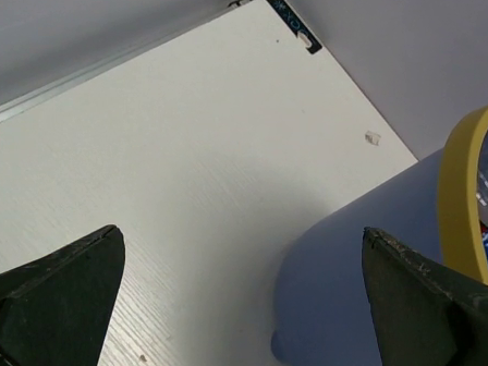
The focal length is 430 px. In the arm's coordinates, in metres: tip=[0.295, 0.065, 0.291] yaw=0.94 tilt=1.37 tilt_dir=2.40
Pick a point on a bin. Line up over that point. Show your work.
Bin: pixel (425, 206)
Going straight down, the gripper lands at: (86, 330)
Offset right in the image ≈ 0.147 m
Offset up in the image ≈ 0.058 m
Image right, in the arm's axes = (cos(yaw), sin(yaw)) = (cos(0.94), sin(0.94)) = (0.590, 0.808)
Image up, in the arm's axes = (-sin(yaw), cos(yaw)) = (-0.808, 0.590)
Move = offset right · image right + offset up · image up = 0.147 · (0.590, 0.808) + 0.058 · (-0.808, 0.590) = (0.040, 0.153) m
Target = tip + move = (0.295, 0.065) + (0.040, 0.153) = (0.335, 0.218) m
Distance to move = √(0.040² + 0.153²) = 0.158 m
Lined up already (within 0.02 m)? 0.158 ≥ 0.02, so no
